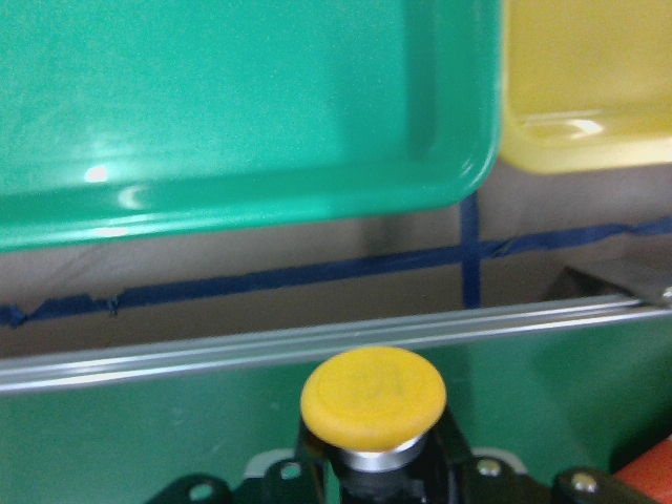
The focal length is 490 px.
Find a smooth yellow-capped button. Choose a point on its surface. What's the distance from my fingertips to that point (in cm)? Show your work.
Where the fingertips would meet: pixel (374, 427), depth ≈ 16.0 cm
Smooth yellow-capped button: pixel (372, 398), depth ≈ 14.2 cm
Forward = object depth - fingertip depth = 14.2 - 16.0 = -1.8 cm
Right of the fingertips ≈ -0.2 cm
Down from the fingertips ≈ -1.5 cm
Straight-line distance = √(forward² + right² + down²) = √((-1.8)² + (-0.2)² + (-1.5)²) = 2.4 cm
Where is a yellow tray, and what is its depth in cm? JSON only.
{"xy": [589, 62], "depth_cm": 24.7}
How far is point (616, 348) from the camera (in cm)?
21.0
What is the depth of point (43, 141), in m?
0.225
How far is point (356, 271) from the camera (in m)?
0.258
